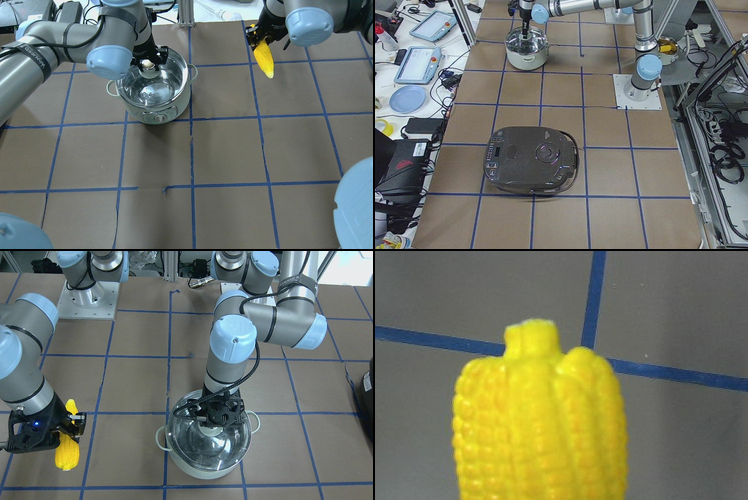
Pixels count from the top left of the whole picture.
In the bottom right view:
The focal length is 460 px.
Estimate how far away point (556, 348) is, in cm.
12.9
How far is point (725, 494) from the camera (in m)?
0.342
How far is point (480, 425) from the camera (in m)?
0.120
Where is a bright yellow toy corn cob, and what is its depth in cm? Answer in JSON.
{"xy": [540, 483], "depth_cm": 11.4}
